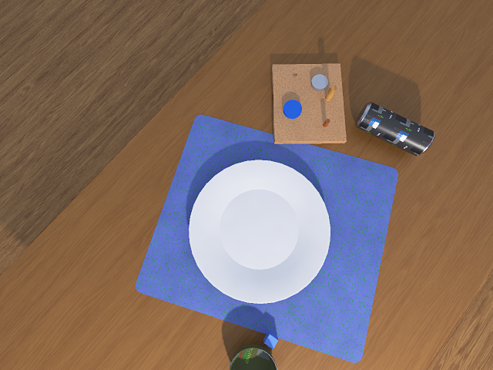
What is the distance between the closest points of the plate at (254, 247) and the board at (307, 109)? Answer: 0.043 m
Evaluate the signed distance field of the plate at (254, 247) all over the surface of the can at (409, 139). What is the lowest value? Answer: 0.145 m
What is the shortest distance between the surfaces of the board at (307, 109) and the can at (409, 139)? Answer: 0.018 m
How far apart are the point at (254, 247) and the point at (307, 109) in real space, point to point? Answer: 0.296 m
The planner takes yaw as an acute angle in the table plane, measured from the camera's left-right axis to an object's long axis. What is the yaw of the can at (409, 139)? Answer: 28 degrees
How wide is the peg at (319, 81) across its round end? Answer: 0.033 m
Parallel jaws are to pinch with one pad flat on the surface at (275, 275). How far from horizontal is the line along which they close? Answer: 73 degrees
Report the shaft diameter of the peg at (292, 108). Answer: 0.037 m
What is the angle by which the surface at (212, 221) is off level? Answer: 17 degrees
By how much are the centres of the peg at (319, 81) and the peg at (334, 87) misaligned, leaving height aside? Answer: 0.037 m
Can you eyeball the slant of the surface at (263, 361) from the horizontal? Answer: 0 degrees
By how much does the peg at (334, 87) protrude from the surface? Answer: 0.039 m
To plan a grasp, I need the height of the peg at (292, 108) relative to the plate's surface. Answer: 0.009 m
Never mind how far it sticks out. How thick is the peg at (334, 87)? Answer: 0.012 m
